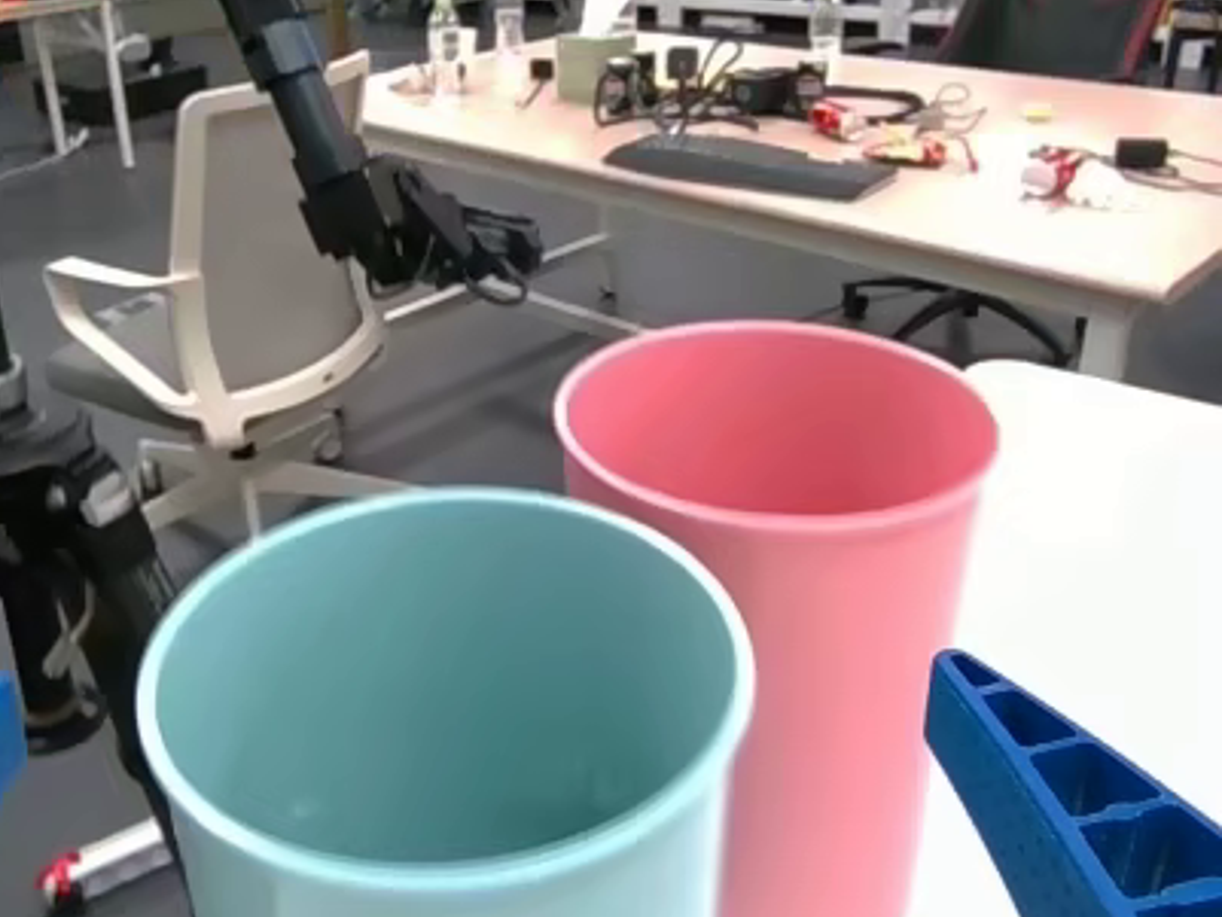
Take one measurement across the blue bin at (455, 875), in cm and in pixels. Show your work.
True size ≈ 13.6 cm
Edges: (193, 907), (717, 907)
Size in the image = 717 − 193 = 524 px
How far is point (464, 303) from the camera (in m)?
3.468
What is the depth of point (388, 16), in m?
7.837
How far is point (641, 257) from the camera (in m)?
3.801
